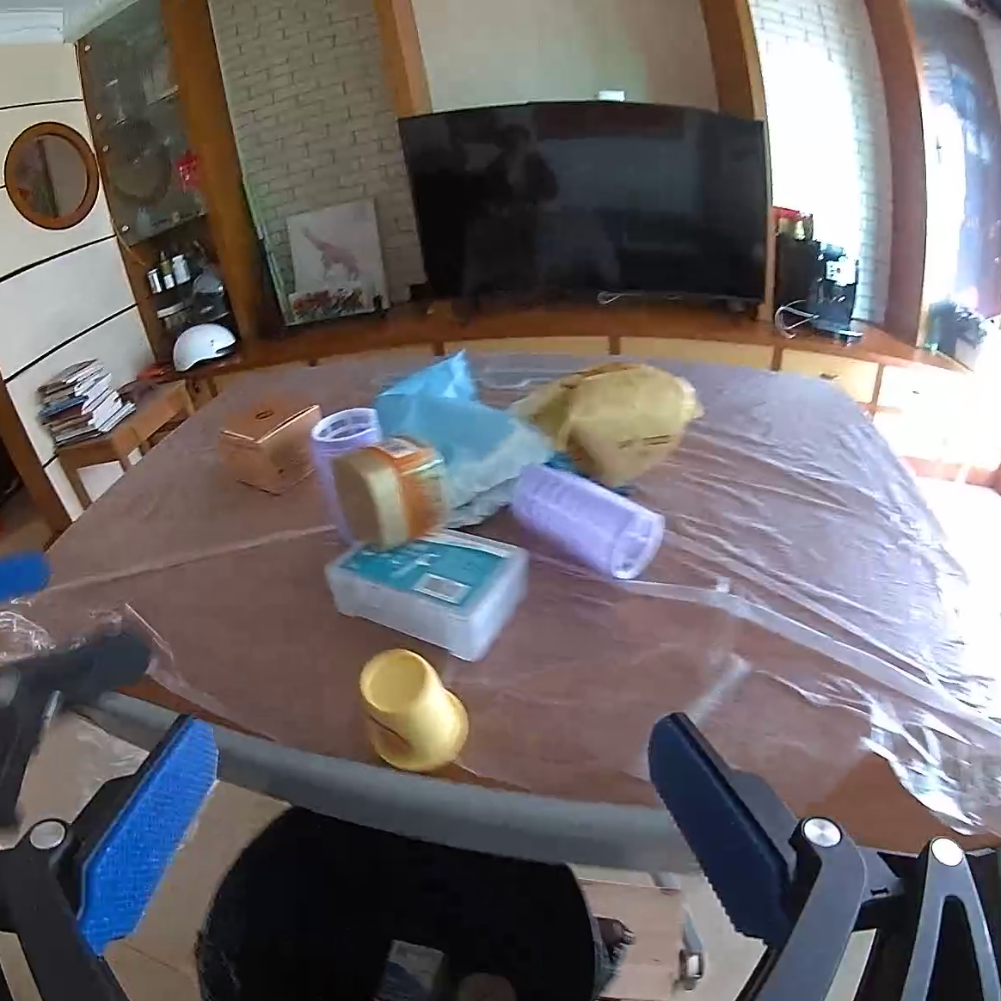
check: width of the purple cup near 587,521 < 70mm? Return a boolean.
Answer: true
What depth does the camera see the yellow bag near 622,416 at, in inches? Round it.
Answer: It's roughly 10in from the lens.
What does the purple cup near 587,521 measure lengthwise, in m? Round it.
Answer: It's about 0.08m long.
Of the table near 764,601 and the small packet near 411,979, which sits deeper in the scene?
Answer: The small packet, it's more distant.
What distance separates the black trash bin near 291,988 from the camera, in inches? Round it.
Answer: Roughly 12in.
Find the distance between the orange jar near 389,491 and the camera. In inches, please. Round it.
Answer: 9in or so.
